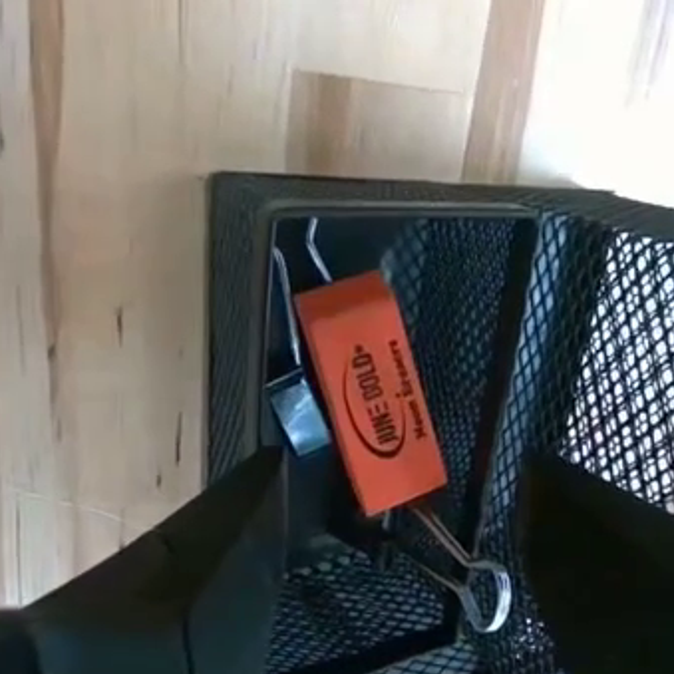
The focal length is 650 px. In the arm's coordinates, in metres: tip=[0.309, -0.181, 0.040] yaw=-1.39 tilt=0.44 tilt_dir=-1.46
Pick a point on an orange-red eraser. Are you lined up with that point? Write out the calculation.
Orange-red eraser: pixel (370, 422)
Going straight down, the gripper lands at: (330, 397)
Error right in the picture ~ 0.009 m
Error up in the picture ~ -0.008 m
Picture right, in the arm's axes = (cos(yaw), sin(yaw)) = (cos(-1.39), sin(-1.39)) = (0.180, -0.984)
Picture up, in the arm's axes = (-sin(yaw), cos(yaw)) = (0.984, 0.180)
Move = error right * picture right + error up * picture up = 0.009 * (0.180, -0.984) + (-0.008) * (0.984, 0.180) = (-0.006, -0.010) m
New position = tip + move = (0.309, -0.181) + (-0.006, -0.010) = (0.303, -0.191) m
Distance to move = sqrt((-0.006)**2 + (-0.010)**2) = 0.012 m
Lined up (within 0.02 m)? 0.012 < 0.02, so yes
